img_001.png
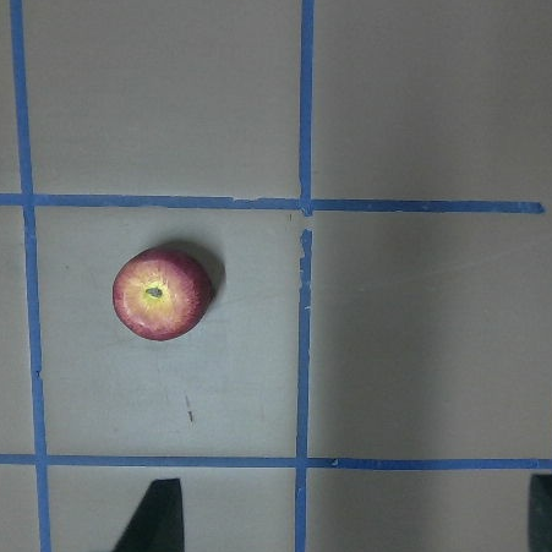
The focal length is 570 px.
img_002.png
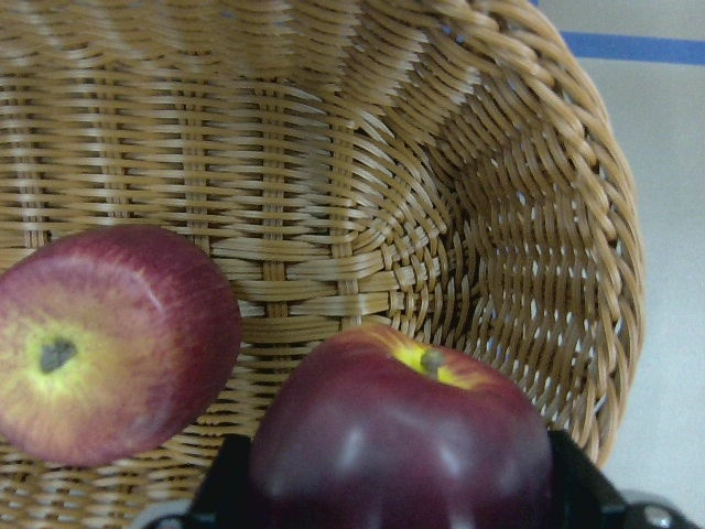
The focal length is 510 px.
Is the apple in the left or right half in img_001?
Left
